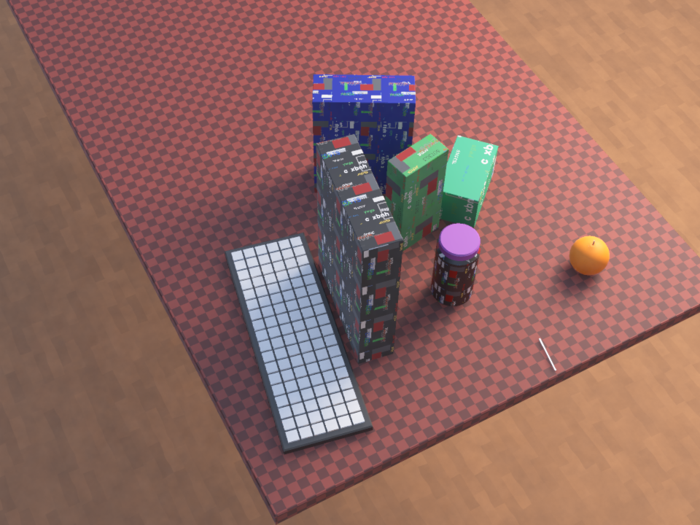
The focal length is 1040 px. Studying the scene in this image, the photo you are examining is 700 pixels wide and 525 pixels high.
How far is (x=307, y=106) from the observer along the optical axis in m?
1.83

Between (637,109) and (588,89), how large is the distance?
0.493 ft

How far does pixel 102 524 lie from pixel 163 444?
0.705 feet

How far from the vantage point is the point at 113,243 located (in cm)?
260.6

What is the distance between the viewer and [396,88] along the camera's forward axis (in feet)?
5.12

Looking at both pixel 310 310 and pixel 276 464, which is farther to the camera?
pixel 310 310

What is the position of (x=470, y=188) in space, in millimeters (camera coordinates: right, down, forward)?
(191, -117, 1636)

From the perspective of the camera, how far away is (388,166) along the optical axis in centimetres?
151.7

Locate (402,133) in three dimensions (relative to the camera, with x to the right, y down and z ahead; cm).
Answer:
(8.0, -19.9, 159.6)

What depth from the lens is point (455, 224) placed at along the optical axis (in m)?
1.51

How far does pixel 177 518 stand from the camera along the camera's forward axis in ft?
7.19

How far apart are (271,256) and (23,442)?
98.5cm

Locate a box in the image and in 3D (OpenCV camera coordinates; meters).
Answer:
[358,247], at (0.011, -0.019, 1.317)

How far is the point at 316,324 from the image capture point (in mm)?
1548

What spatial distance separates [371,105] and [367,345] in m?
0.36

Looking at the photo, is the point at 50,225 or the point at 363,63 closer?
the point at 363,63

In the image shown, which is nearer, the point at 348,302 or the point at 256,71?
the point at 348,302

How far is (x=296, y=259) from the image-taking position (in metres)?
1.62
